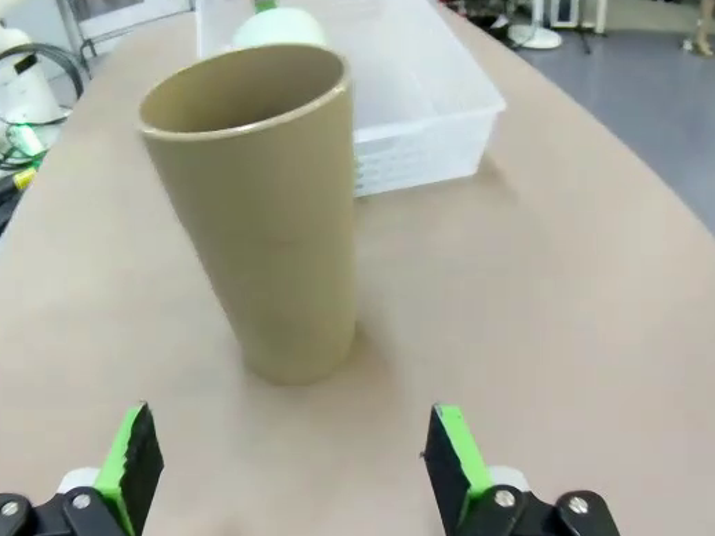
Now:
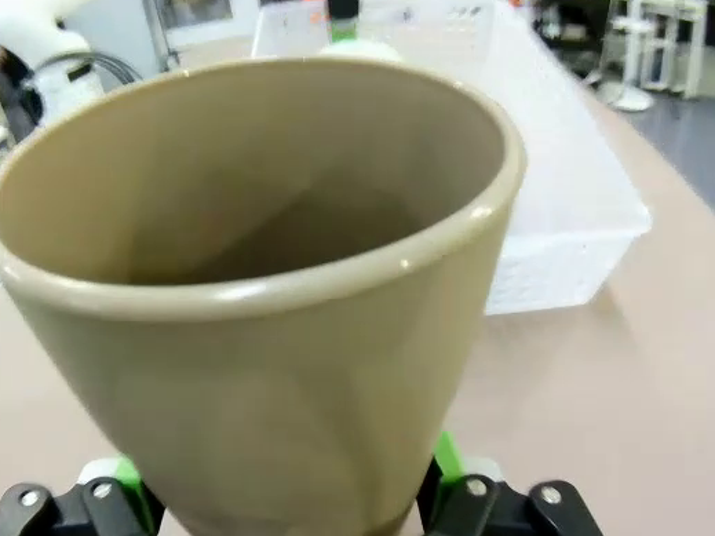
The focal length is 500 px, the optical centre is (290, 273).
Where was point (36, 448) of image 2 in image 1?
[70, 336]
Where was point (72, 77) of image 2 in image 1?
[19, 70]
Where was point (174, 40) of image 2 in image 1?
[87, 29]
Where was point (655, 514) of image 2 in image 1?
[544, 300]
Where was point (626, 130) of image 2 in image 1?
[508, 56]
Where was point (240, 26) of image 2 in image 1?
[152, 9]
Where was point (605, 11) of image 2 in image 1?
out of view
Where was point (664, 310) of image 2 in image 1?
[537, 175]
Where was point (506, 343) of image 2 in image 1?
[414, 206]
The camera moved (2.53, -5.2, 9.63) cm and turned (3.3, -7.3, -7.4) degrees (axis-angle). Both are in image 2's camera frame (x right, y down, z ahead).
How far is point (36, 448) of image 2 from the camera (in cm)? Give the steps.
Same point in image 1: (70, 336)
Lens distortion: too large to triangulate
Estimated depth ≈ 24.3 cm
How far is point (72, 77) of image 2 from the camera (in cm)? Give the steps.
Same point in image 1: (19, 70)
Lens distortion: too large to triangulate
Estimated depth ≈ 74.7 cm
